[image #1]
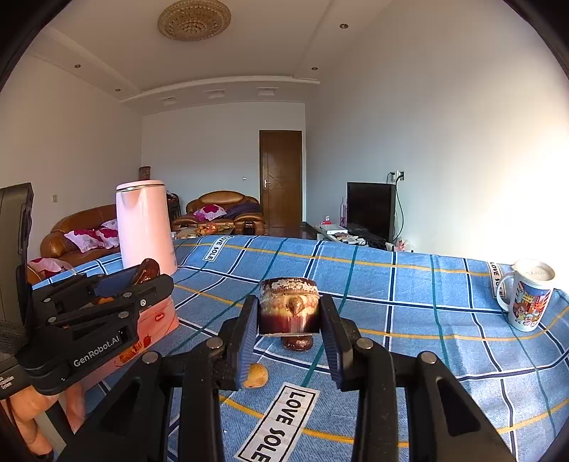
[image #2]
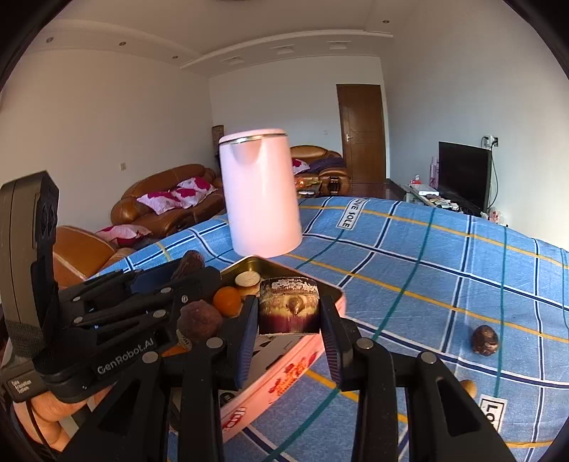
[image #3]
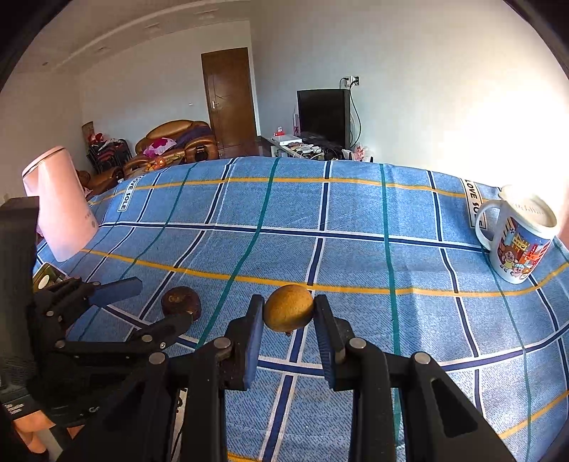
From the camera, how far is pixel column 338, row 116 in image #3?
approximately 4 feet
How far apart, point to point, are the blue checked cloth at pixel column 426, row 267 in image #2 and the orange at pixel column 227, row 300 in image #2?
approximately 1 foot
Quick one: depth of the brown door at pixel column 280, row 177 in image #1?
approximately 14 feet
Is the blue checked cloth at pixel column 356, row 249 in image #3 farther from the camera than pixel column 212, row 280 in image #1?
no
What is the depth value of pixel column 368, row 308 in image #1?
approximately 1 foot
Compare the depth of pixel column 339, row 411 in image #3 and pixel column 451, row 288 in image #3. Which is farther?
pixel column 451, row 288 in image #3
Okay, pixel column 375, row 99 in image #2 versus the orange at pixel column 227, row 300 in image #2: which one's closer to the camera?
the orange at pixel column 227, row 300 in image #2
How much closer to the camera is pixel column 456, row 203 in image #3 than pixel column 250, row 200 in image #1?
12 feet
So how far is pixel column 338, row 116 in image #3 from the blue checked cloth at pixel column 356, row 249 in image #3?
approximately 5 feet
